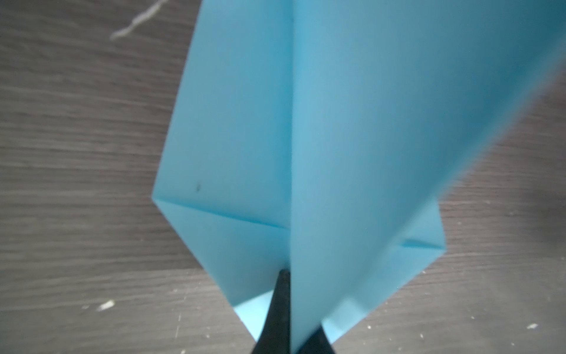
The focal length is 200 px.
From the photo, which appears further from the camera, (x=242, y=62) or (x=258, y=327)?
(x=258, y=327)

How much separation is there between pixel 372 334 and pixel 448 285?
0.061 metres

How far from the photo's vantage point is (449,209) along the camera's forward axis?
0.116 meters

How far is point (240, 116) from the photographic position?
7.8 cm

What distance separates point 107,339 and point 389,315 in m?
0.163

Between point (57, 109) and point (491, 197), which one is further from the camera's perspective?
point (491, 197)

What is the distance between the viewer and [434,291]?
135 mm

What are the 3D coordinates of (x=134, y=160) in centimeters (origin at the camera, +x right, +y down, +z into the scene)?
(-6.0, -0.3, 7.7)

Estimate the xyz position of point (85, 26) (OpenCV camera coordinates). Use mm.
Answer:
(-66, -43, 63)

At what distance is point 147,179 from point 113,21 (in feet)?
0.167

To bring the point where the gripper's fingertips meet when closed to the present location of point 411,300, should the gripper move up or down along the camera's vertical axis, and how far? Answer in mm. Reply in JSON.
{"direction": "down", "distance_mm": 32}

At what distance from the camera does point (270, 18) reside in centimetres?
7.1

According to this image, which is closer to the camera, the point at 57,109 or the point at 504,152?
the point at 57,109

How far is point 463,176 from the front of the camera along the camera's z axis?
0.361ft

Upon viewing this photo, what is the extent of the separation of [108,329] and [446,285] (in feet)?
0.658

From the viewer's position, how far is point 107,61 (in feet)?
0.219

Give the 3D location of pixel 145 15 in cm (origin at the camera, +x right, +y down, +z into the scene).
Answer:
(-4.8, -4.8, 6.5)

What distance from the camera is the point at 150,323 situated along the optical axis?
0.100 metres

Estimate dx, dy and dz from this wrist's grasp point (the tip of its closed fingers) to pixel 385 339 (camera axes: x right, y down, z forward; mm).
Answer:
(69, 62, 46)

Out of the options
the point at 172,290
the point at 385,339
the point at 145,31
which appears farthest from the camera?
the point at 385,339

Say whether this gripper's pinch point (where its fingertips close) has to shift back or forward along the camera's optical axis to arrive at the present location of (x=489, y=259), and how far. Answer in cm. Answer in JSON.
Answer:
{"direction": "forward", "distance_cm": 4.2}

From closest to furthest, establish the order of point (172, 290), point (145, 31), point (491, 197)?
point (145, 31), point (172, 290), point (491, 197)

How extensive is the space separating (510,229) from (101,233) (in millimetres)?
232

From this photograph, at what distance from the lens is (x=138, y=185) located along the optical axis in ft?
0.262

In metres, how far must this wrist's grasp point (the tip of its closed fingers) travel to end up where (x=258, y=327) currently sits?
0.030

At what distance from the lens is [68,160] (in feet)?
0.239

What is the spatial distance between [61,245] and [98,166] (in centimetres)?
3.8
